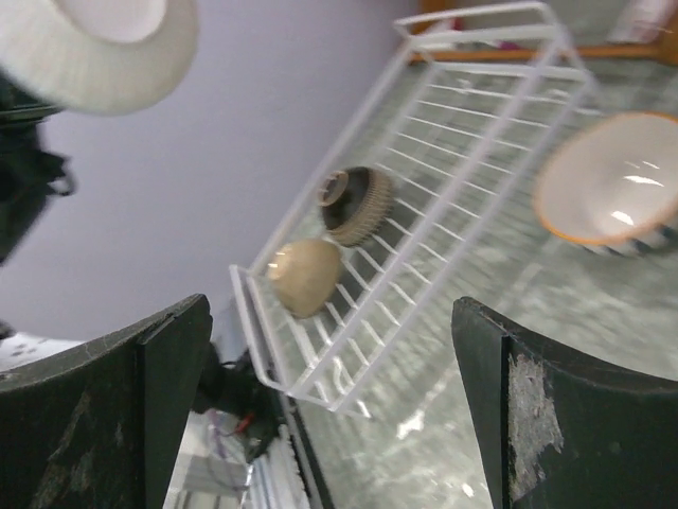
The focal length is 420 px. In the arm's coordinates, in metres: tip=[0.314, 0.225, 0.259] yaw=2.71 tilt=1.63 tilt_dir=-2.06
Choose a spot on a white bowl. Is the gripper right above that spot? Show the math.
White bowl: at (606, 195)
Where the gripper would land: (618, 458)
Error right in the image: about 0.080 m, after correcting for the viewing angle (in raw pixels, the point is left of the landing spot)
Error up in the image: about 0.194 m
Image right, in the arm's axes = (cos(yaw), sin(yaw)) = (cos(2.71), sin(2.71)) = (-0.908, 0.418)
Image up, in the arm's axes = (-sin(yaw), cos(yaw)) = (-0.418, -0.908)
Move = error right * image right + error up * image up = 0.080 * (-0.908, 0.418) + 0.194 * (-0.418, -0.908) = (-0.154, -0.143) m
Target = tip + move = (0.314, 0.225) + (-0.154, -0.143) = (0.160, 0.082) m
Distance to move = sqrt((-0.154)^2 + (-0.143)^2) = 0.210 m
Lined up (within 0.02 m)? 0.210 >= 0.02, so no
